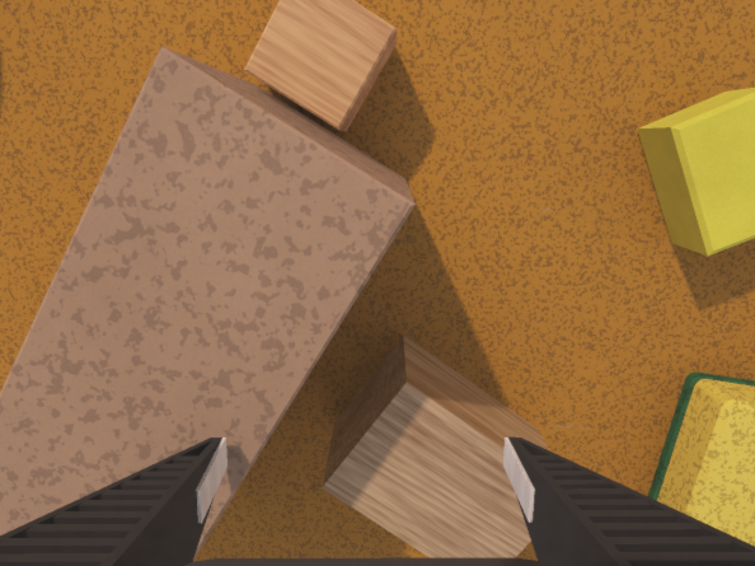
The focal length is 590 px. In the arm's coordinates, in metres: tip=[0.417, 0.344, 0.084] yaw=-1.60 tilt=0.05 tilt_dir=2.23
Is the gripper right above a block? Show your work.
Block: pixel (430, 458)
Spot straight below the gripper: (375, 330)
Offset right in the picture ≈ 0.019 m
Offset up in the picture ≈ -0.027 m
Picture right, in the arm's axes = (cos(yaw), sin(yaw)) = (cos(-1.60), sin(-1.60)) = (-0.029, -1.000)
Picture up, in the arm's axes = (-sin(yaw), cos(yaw)) = (1.000, -0.029)
Move = offset right · picture right + offset up · picture up = 0.019 · (-0.029, -1.000) + (-0.027) · (1.000, -0.029) = (-0.028, -0.018) m
Goal = tip + move = (0.417, 0.344) + (-0.028, -0.018) = (0.389, 0.326) m
Distance to move = √((-0.028)² + (-0.018)²) = 0.033 m
Lined up (within 0.02 m)? 0.033 ≥ 0.02, so no
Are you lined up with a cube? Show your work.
Cube: pixel (323, 55)
Spot straight below the gripper: (375, 330)
Offset right in the picture ≈ -0.014 m
Offset up in the picture ≈ 0.093 m
Picture right, in the arm's axes = (cos(yaw), sin(yaw)) = (cos(-1.60), sin(-1.60)) = (-0.029, -1.000)
Picture up, in the arm's axes = (-sin(yaw), cos(yaw)) = (1.000, -0.029)
Move = offset right · picture right + offset up · picture up = -0.014 · (-0.029, -1.000) + 0.093 · (1.000, -0.029) = (0.093, 0.011) m
Goal = tip + move = (0.417, 0.344) + (0.093, 0.011) = (0.510, 0.355) m
Distance to move = √(0.093² + 0.011²) = 0.094 m
Lined up (within 0.02 m)? 0.094 ≥ 0.02, so no
